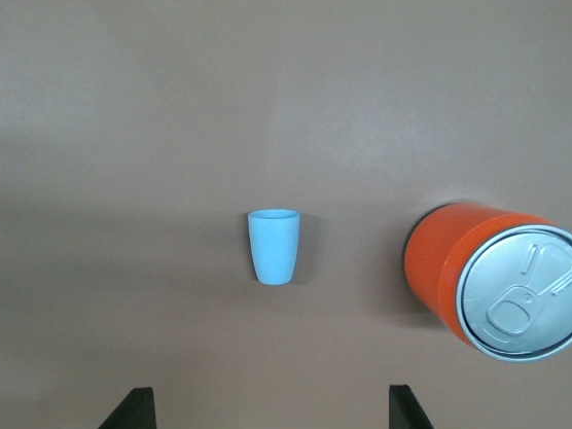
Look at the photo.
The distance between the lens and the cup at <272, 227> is 580 millimeters.
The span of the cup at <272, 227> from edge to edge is 70 millimeters.
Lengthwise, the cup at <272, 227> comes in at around 121 millimeters.
